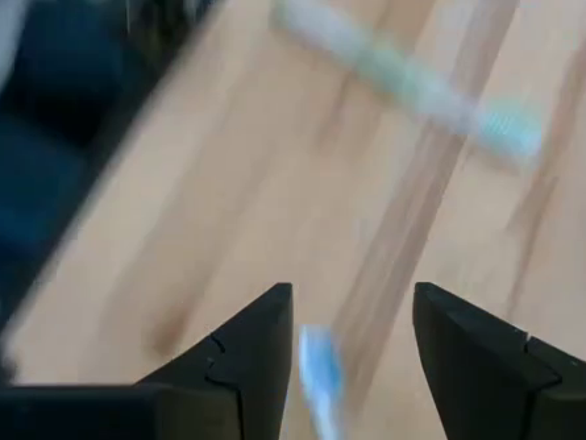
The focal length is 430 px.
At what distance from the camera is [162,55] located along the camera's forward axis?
0.285 m

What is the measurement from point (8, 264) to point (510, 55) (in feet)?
1.028

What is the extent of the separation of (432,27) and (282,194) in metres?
0.137

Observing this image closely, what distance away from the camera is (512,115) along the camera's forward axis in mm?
222

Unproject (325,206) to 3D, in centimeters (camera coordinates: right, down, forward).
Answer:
(1.8, -0.7, 22.5)

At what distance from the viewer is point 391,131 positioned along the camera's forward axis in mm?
233

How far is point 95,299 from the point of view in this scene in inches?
9.17

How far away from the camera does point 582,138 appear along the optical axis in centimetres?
21.0

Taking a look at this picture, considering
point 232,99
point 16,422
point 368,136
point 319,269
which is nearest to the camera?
point 16,422

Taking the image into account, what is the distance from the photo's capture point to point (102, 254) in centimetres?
24.2

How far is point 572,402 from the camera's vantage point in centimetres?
4.9

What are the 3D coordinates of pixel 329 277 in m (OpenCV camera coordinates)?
(0.019, 0.029, 0.211)

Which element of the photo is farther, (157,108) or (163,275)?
(157,108)

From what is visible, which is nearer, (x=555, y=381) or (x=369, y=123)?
(x=555, y=381)

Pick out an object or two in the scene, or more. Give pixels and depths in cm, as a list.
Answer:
- loose blue toothbrush (320, 381): 19.5 cm

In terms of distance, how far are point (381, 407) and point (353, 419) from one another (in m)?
0.013

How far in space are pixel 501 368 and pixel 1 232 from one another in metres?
0.288

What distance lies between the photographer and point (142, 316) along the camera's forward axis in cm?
22.4
